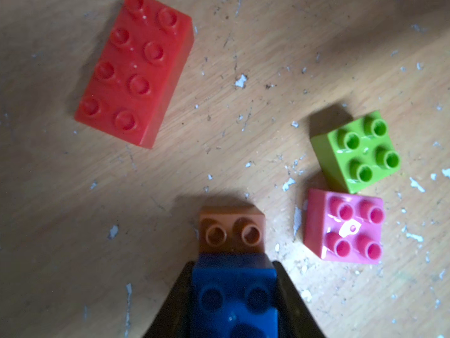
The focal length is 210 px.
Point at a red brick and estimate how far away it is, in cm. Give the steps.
Pixel: (134, 68)
Endpoints: (111, 135), (166, 5)
Apparent span = √((166 - 111)² + (135 - 5)²) = 141 px
Physical span ≈ 5.9 cm
Depth = focal length · physical span / apparent span = 210 · 5.9 / 141 = 8.8 cm
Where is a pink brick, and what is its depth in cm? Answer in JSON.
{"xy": [345, 226], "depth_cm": 10.4}
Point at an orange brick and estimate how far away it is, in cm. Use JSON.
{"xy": [232, 232], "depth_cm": 9.3}
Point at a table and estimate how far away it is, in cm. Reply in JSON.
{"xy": [18, 189], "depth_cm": 10.4}
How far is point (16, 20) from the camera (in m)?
0.106
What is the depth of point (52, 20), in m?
0.108
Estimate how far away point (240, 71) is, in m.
0.119
